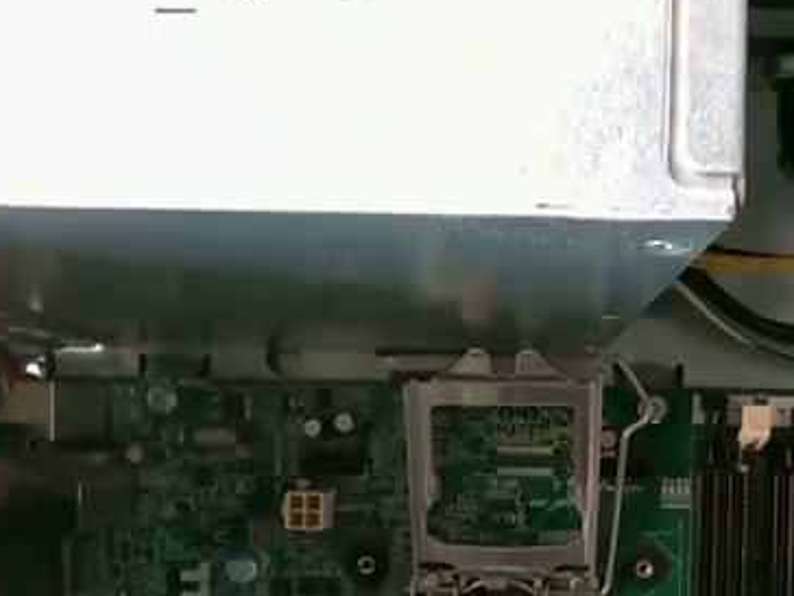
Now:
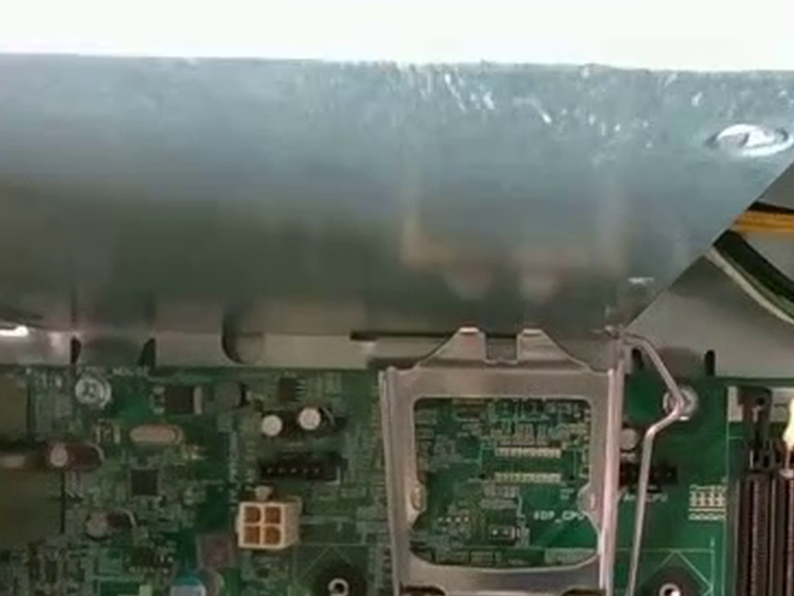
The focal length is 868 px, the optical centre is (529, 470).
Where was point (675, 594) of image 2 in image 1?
[648, 570]
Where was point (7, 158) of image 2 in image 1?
[172, 251]
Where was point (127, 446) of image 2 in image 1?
[190, 445]
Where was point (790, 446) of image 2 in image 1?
[743, 445]
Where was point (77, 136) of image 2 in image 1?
[228, 243]
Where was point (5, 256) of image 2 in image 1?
[125, 300]
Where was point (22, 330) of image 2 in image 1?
[99, 347]
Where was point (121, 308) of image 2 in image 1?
[192, 333]
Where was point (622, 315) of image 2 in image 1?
[602, 338]
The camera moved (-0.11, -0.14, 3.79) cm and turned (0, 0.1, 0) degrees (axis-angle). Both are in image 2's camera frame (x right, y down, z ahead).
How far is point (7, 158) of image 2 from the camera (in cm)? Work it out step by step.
In image 1: (172, 251)
Lens distortion: small
Corrected for the turn = (172, 251) rotated by (0, -0.1, 0) degrees = (170, 251)
Disparity in x = 170 − 7 = 163 px
Pixels from centre = 170 − 529 = -359 px
Depth = (focal length × move right − pixels from centre × move ahead) ÷ disparity = (868 × (-0.11) − (-359) × 3.79) ÷ 163 = (-95.48 − (-1360.61)) ÷ 163 = 1265.13 ÷ 163 = 7.8 cm
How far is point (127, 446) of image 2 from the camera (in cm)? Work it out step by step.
In image 1: (190, 445)
Lens distortion: small
Corrected for the turn = (190, 445) rotated by (0, -0.1, 0) degrees = (188, 445)
Disparity in x = 188 − 127 = 61 px
Pixels from centre = 188 − 529 = -341 px
Depth = (focal length × move right − pixels from centre × move ahead) ÷ disparity = (868 × (-0.11) − (-341) × 3.79) ÷ 61 = (-95.48 − (-1292.39)) ÷ 61 = 1196.91 ÷ 61 = 19.6 cm
